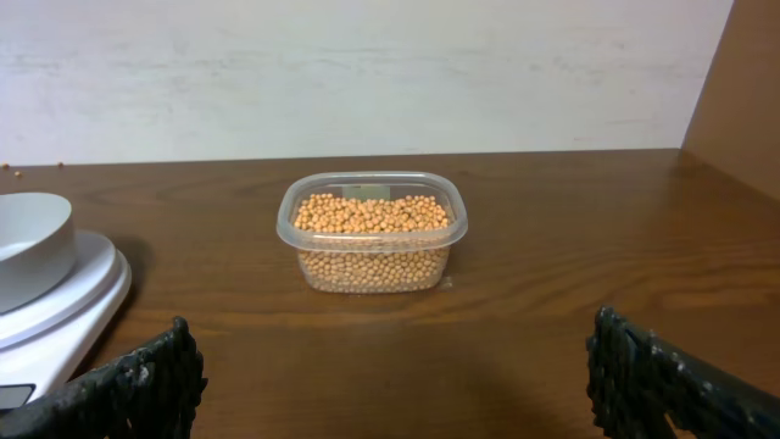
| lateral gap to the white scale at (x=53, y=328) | 24.4 cm to the left |
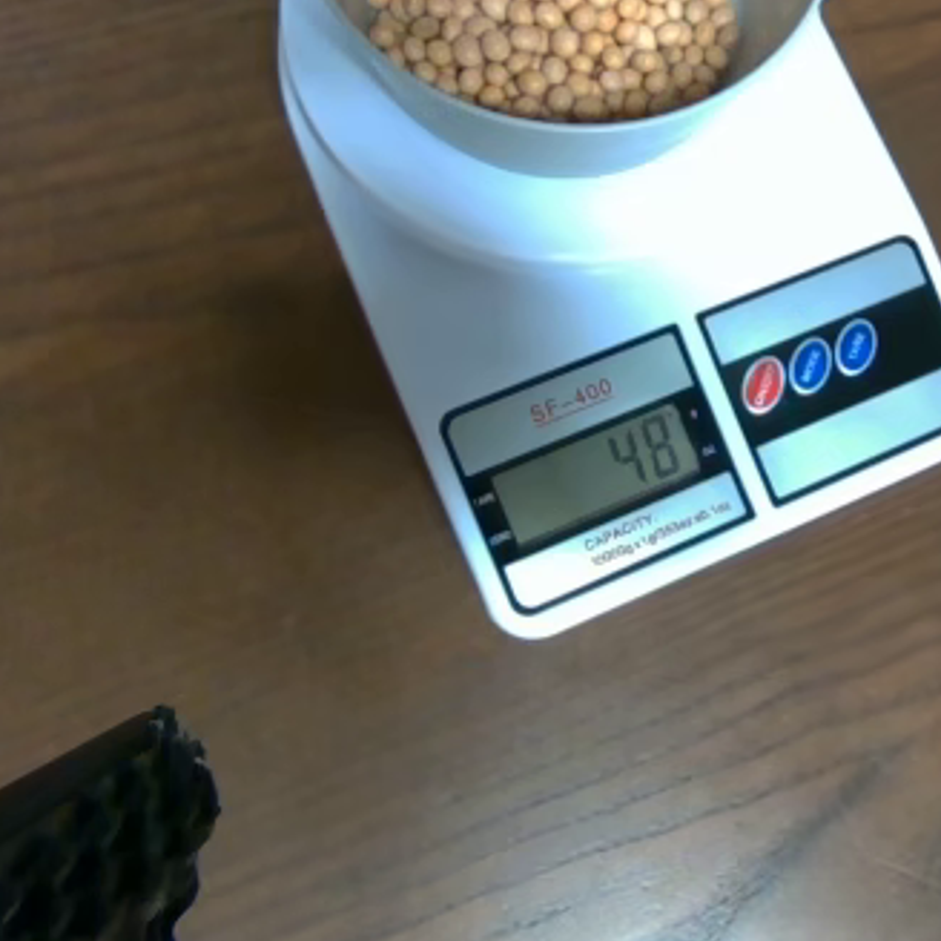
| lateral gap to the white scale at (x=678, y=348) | 1.9 cm to the right |
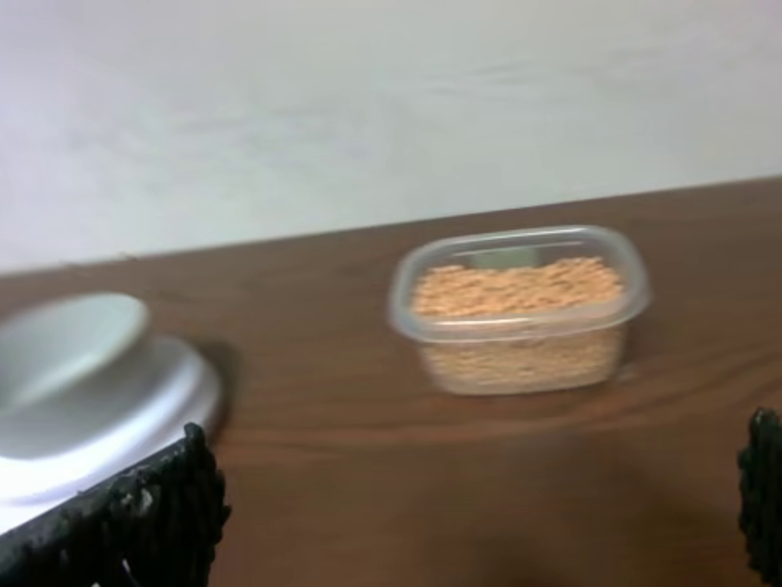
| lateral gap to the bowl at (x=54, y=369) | 29.0 cm to the left |
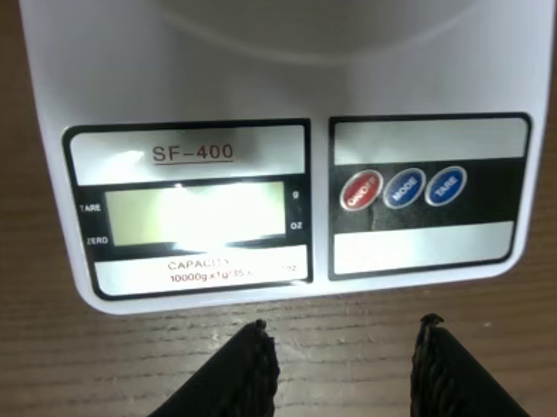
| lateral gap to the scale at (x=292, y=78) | 1.5 cm to the left |
